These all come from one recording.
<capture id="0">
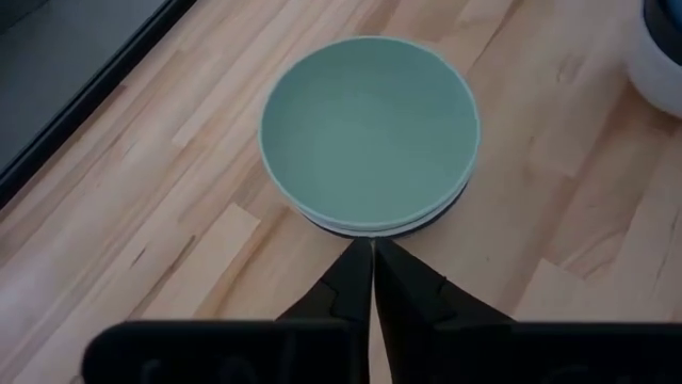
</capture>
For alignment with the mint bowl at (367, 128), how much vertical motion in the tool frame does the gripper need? Up: 0.4 inches
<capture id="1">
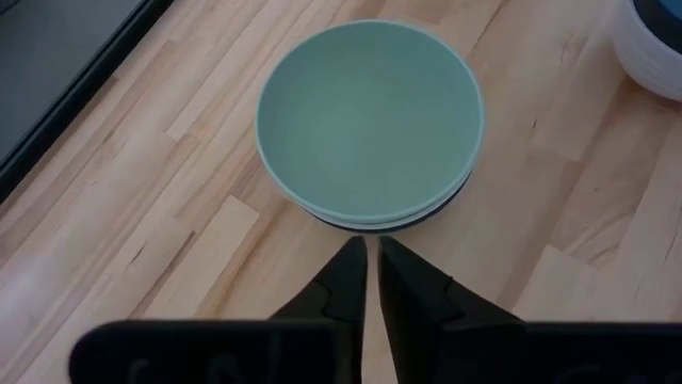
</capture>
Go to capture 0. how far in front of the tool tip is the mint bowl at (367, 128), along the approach 7.4 inches
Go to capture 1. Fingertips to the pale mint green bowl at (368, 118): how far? 7.3 inches
